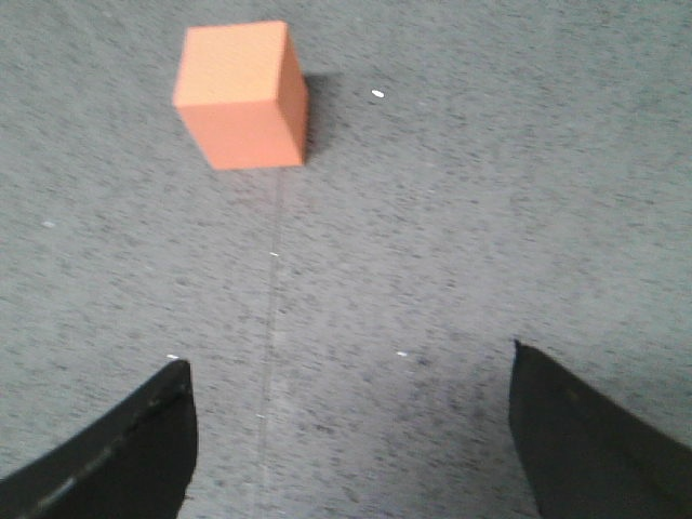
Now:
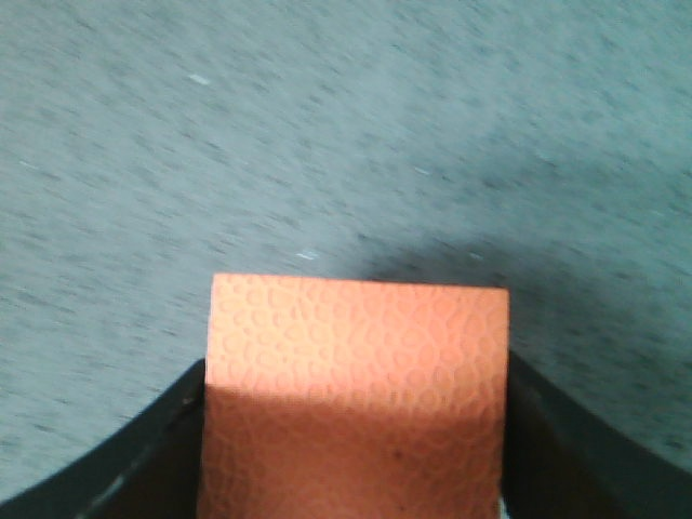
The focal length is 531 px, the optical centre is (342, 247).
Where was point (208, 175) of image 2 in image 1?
[112, 55]
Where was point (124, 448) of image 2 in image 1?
on the gripper
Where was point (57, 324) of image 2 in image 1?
[20, 134]
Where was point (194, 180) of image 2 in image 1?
[104, 58]
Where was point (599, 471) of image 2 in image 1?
on the gripper
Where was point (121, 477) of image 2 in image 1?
on the gripper
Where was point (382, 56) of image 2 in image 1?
out of view
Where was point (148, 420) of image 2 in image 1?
on the gripper
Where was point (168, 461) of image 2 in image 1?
on the gripper
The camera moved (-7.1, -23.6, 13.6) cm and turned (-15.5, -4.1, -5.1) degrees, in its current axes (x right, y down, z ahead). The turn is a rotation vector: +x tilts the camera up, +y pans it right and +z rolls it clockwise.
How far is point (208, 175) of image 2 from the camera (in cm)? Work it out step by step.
In image 1: (112, 55)
Lens distortion: small
Without the rotation = (112, 55) rotated by (15.5, 4.1, 5.1) degrees = (151, -143)
Shift in y = -143 - 175 = -318 px
Pixels from centre = -143 - 247 = -390 px
Depth = (focal length * move down - pixels from centre * move ahead) / shift = (531 * (-23.6) - (-390) * 13.6) / (-318) = (-12531.6 - (-5304)) / (-318) = -7227.6 / (-318) = 22.7 cm
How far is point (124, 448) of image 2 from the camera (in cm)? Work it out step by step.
In image 1: it moves with the camera, so can't triangulate
Estimated depth ~ 7.5 cm
